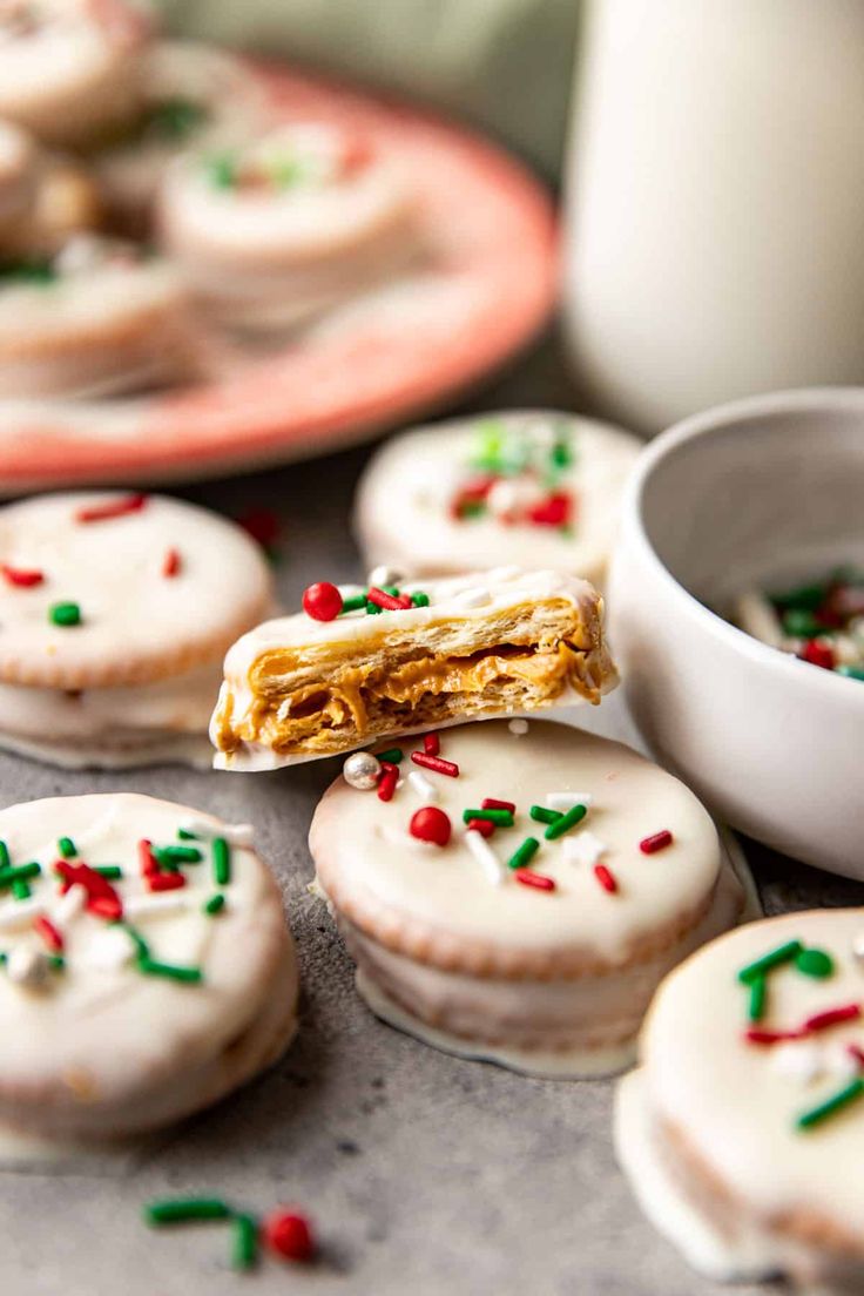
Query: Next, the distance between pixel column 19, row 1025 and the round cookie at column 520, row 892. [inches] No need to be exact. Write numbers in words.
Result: two inches
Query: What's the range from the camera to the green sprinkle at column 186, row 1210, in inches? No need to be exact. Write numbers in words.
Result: nine inches
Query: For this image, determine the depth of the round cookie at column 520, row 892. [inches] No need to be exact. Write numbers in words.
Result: ten inches
